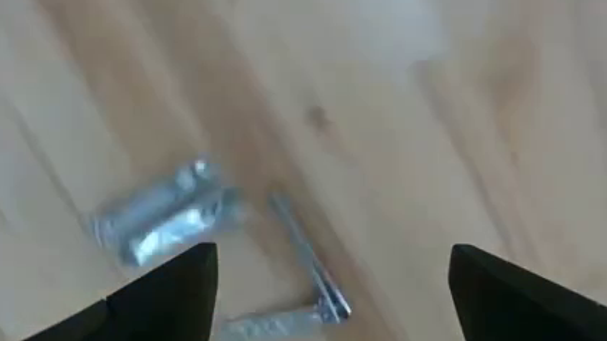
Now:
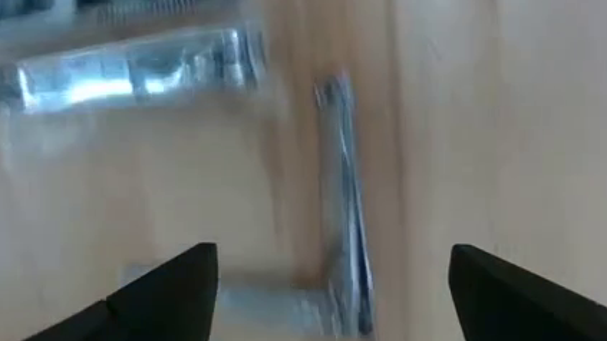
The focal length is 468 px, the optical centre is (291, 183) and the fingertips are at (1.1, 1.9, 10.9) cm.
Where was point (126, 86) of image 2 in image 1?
[180, 234]
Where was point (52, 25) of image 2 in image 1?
[138, 218]
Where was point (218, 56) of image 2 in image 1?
[216, 206]
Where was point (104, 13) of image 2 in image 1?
[159, 207]
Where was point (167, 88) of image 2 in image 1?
[199, 228]
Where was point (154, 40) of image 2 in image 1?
[184, 209]
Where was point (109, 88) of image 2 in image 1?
[173, 237]
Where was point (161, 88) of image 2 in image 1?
[196, 229]
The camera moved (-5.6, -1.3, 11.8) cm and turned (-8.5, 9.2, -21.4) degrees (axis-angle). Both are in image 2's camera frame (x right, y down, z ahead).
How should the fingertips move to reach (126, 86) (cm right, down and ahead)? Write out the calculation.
In image 1: (180, 234)
Lens distortion: small, but the shift is too small to rely on once the turn is undone
Estimated depth ≈ 12.5 cm
Right of the camera = (x − centre x) × depth / focal length = (126 − 291) × 12.5 / 468 = -4.4 cm
Down from the camera = (y − centre y) × depth / focal length = (86 − 183) × 12.5 / 468 = -2.6 cm
Offset = (right, down, depth) − fingertips = (-4.4, -2.6, 12.5) − (1.1, 1.9, 10.9) = (-5.5, -4.5, 1.6) cm
Between the fingers? no
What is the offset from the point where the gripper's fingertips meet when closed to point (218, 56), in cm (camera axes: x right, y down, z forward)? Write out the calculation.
In image 1: (216, 206)
Lens distortion: small
With the camera's turn undone = (216, 206) rotated by (8.5, -9.2, 21.4) degrees = (147, 93)
Parallax in x = 147 − 218 = -71 px
Pixels from centre = 147 − 291 = -144 px
Depth = (focal length × move right − pixels from centre × move ahead) / parallax = (468 × (-5.6) − (-144) × 11.8) / (-71) = (-2620.8 − (-1699.2)) / (-71) = -921.6 / (-71) = 13.0 cm
Right of the camera = (x − centre x) × depth / focal length = (218 − 291) × 13.0 / 468 = -2.0 cm
Down from the camera = (y − centre y) × depth / focal length = (56 − 183) × 13.0 / 468 = -3.5 cm
Offset = (right, down, depth) − fingertips = (-2.0, -3.5, 13.0) − (1.1, 1.9, 10.9) = (-3.1, -5.4, 2.1) cm
Between the fingers? no
